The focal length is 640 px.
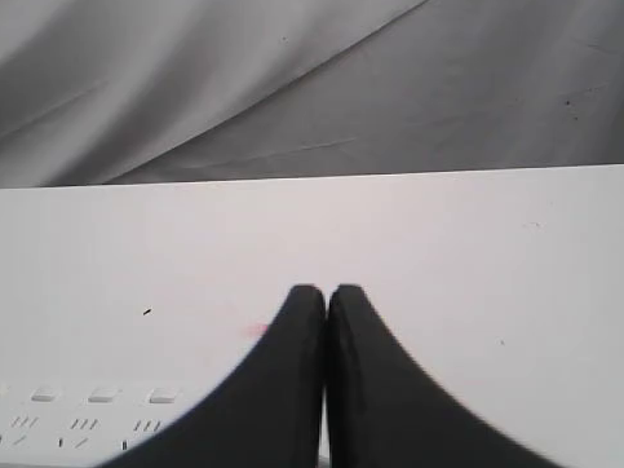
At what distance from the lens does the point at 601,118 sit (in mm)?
1121

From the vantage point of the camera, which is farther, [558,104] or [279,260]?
[558,104]

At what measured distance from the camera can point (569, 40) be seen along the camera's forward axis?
107.4cm

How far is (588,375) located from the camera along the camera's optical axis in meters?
0.416

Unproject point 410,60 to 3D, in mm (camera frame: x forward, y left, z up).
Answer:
(1140, -179, 317)

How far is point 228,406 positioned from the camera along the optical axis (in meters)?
0.080

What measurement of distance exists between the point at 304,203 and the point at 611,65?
68.9 centimetres

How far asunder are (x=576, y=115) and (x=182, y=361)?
908 millimetres

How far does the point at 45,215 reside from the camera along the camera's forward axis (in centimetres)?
79.1

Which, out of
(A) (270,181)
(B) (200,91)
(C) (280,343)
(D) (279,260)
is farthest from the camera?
(B) (200,91)

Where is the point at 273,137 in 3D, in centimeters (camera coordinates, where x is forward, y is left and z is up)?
(126.9, 7.8, 19.4)

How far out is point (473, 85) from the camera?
3.746ft

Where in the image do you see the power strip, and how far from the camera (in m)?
[22,432], 0.401 m

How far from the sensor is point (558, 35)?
107.3cm

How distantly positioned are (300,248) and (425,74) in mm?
651

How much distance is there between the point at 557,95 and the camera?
111.9cm

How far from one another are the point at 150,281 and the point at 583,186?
43.4cm

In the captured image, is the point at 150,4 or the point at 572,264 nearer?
the point at 572,264
